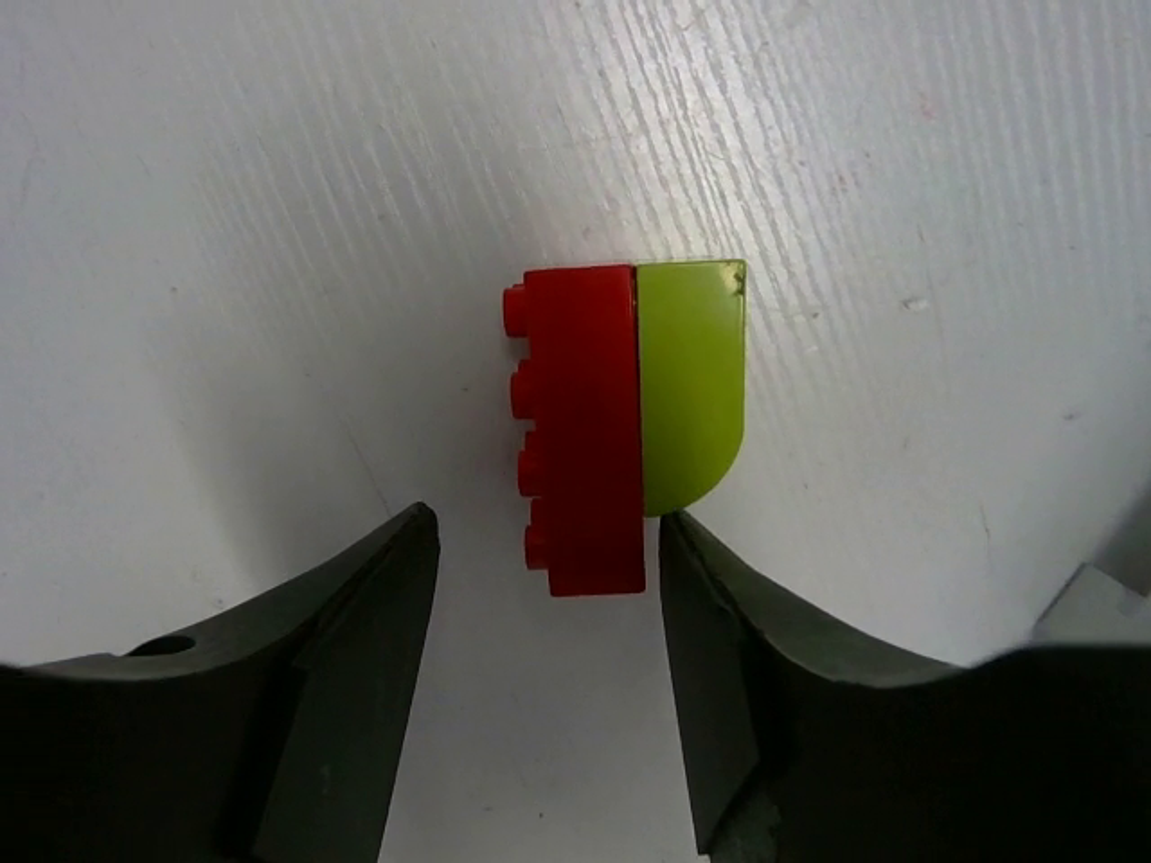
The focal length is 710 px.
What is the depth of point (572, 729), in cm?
18.5
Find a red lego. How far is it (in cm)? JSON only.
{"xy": [578, 378], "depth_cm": 13.0}
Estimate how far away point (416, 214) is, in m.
0.150
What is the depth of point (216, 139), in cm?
14.6
